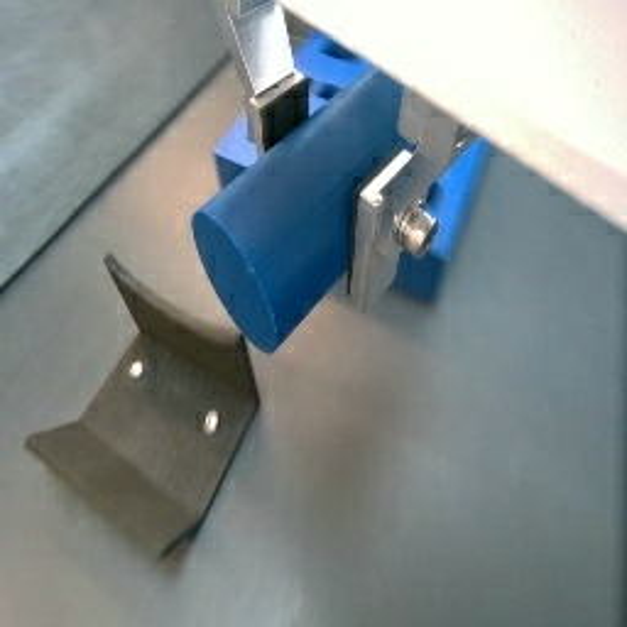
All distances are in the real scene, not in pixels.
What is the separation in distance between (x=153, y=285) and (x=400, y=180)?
30.9 centimetres

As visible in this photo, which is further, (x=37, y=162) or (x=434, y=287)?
(x=37, y=162)

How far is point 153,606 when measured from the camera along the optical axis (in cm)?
23.9

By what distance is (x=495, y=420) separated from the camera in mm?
283

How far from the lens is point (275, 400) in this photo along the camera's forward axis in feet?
0.985

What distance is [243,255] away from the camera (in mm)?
102

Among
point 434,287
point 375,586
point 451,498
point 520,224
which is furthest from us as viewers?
point 520,224

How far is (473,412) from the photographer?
0.939 ft

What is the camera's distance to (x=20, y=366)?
0.326 m

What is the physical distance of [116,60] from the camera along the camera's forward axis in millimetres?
452

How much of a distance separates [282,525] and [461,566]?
0.116 metres

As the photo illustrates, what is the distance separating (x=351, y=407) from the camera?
294mm

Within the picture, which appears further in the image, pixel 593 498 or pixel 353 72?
pixel 353 72

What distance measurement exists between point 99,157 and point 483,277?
1.364ft

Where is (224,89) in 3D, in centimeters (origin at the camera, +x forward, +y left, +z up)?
(51.1, 11.1, 22.6)

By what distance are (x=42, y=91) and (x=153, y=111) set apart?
0.113 m

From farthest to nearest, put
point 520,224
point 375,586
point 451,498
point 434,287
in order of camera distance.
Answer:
point 520,224
point 434,287
point 451,498
point 375,586

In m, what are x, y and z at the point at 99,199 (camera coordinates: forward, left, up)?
(0.422, 0.231, 0.095)

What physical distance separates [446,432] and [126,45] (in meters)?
0.483

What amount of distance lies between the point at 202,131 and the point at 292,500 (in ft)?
1.175

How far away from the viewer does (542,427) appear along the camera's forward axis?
27.9cm

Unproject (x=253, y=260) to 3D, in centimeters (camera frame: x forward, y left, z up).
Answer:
(10.3, 1.4, 1.1)
